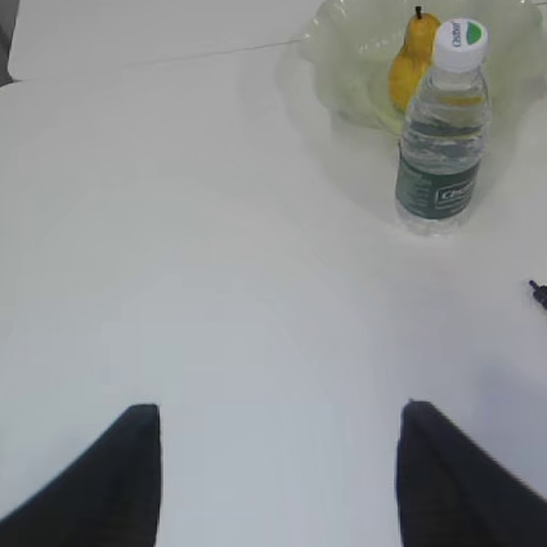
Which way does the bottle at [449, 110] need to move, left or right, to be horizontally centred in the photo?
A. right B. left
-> B
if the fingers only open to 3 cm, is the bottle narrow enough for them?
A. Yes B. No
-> B
